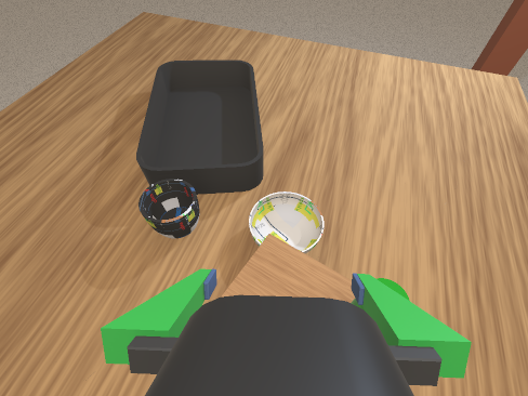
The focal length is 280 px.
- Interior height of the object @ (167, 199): 45 mm
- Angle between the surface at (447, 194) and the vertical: 90 degrees
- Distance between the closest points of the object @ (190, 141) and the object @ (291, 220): 43 mm
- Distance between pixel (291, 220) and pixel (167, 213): 164 mm
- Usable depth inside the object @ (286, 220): 30 mm
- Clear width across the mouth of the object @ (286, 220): 86 mm
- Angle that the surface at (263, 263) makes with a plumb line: 90 degrees
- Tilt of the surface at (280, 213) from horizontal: 34 degrees
